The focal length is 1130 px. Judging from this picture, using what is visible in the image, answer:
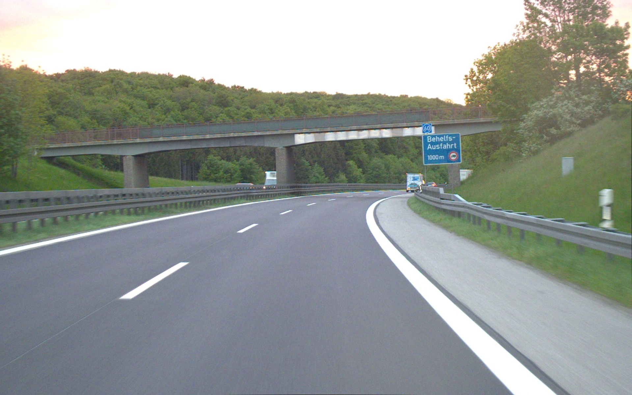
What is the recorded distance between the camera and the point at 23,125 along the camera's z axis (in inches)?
3025

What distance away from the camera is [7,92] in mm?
76208

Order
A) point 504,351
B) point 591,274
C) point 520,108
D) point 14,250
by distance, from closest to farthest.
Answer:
1. point 504,351
2. point 591,274
3. point 14,250
4. point 520,108

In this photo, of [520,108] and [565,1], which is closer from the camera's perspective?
[565,1]

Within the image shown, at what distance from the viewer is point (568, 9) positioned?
71.4 metres

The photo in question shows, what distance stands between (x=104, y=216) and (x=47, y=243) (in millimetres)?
12043

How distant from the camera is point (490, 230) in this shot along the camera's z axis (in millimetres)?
29685

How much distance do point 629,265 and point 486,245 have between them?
8.95m

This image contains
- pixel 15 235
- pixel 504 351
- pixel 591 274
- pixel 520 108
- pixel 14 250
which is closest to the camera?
pixel 504 351

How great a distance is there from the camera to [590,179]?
3931 cm

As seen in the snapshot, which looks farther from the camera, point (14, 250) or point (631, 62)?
point (631, 62)

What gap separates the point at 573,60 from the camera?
7111cm

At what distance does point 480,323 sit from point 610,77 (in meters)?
65.9

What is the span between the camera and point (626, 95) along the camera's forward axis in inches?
2723

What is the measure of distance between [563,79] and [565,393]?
239ft

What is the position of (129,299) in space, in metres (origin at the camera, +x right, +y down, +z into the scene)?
(-2.29, 1.30, 14.03)

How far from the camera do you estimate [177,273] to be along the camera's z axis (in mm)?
17790

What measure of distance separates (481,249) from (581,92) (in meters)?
48.1

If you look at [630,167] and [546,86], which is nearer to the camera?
[630,167]

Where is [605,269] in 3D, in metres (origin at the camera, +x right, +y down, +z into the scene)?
(4.23, 1.09, 16.36)

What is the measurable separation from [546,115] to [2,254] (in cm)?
5308

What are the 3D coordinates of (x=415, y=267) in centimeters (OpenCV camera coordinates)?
(173, 125, 1918)

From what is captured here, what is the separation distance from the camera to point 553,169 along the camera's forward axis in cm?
5108
